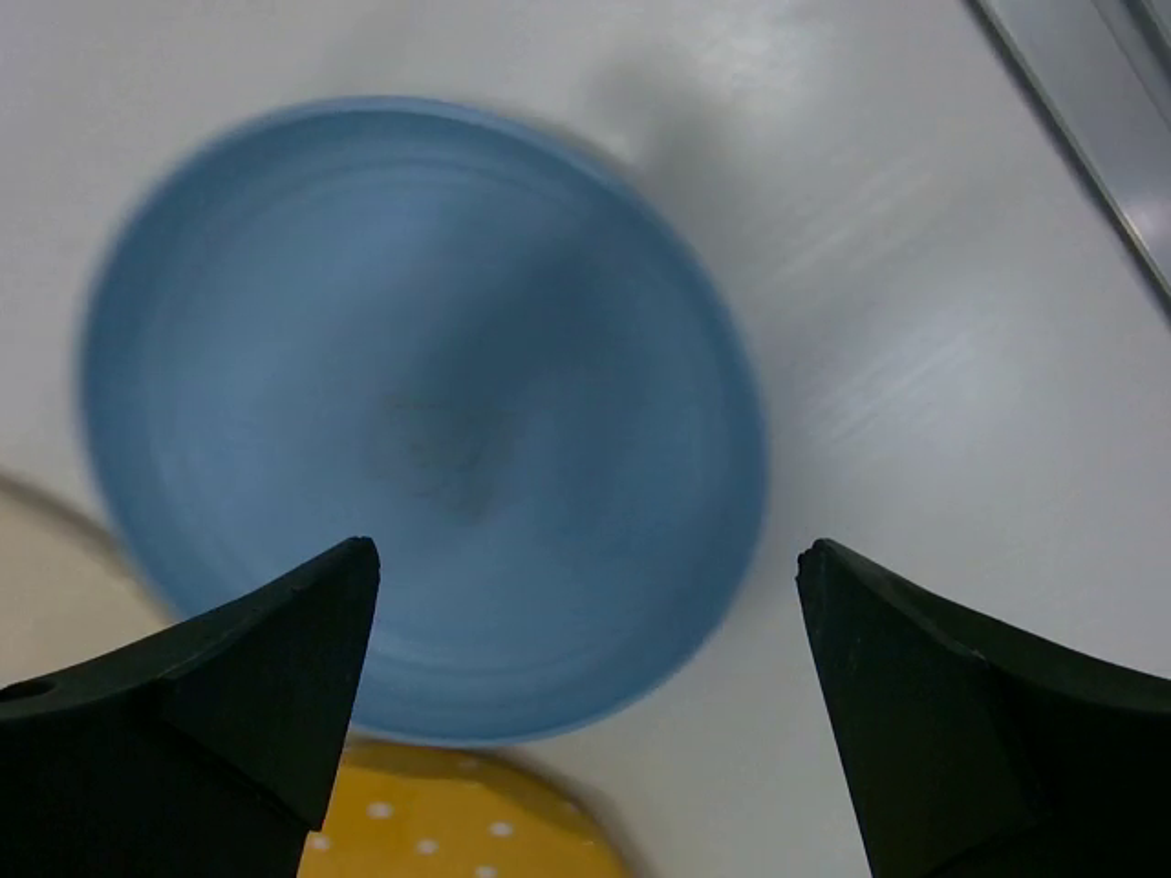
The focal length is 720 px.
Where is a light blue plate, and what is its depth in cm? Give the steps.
Pixel: (396, 321)
Opposite edges: (129, 226), (730, 601)
Apparent size = √((730 - 129)² + (601 - 226)²) = 708 px
Actual size ≈ 19.9 cm
Distance = focal length · actual size / apparent size = 720 · 19.9 / 708 = 20.2 cm
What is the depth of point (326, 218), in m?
0.199
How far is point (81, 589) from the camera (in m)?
0.261
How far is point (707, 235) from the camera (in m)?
0.199
